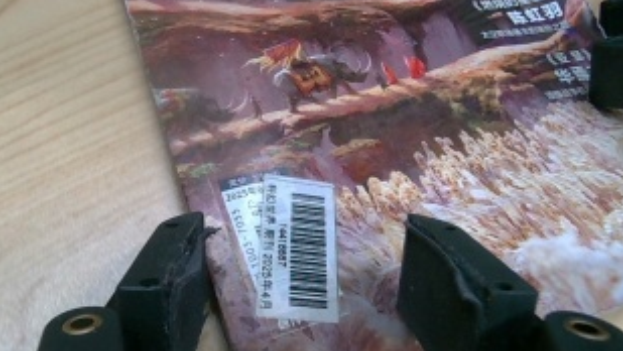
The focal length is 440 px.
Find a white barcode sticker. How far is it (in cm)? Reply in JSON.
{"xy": [295, 279], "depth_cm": 9.4}
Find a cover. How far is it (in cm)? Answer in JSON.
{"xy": [388, 89], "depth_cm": 14.4}
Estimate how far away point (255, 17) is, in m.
0.148
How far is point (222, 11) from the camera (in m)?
0.146
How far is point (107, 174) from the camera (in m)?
0.119
